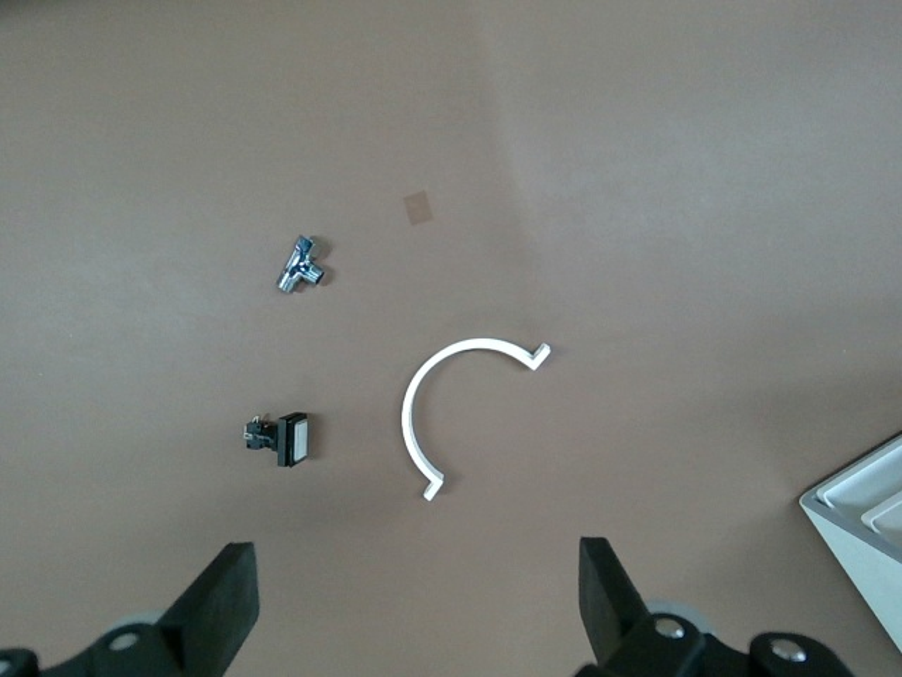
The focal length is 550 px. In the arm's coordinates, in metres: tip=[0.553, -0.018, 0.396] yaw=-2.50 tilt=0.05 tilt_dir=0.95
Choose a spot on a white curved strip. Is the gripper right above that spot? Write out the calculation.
White curved strip: pixel (474, 344)
Where the gripper would land: (462, 365)
Offset right in the picture ≈ 0.012 m
Offset up in the picture ≈ 0.022 m
Picture right, in the arm's axes = (cos(yaw), sin(yaw)) = (cos(-2.50), sin(-2.50)) = (-0.801, -0.598)
Picture up, in the arm's axes = (-sin(yaw), cos(yaw)) = (0.598, -0.801)
Move = offset right × picture right + offset up × picture up = 0.012 × (-0.801, -0.598) + 0.022 × (0.598, -0.801) = (0.004, -0.025) m
Goal = tip + move = (0.553, -0.018) + (0.004, -0.025) = (0.557, -0.043) m
Length of the move = √(0.004² + (-0.025)²) = 0.025 m
Lined up (within 0.02 m)? 0.025 ≥ 0.02, so no
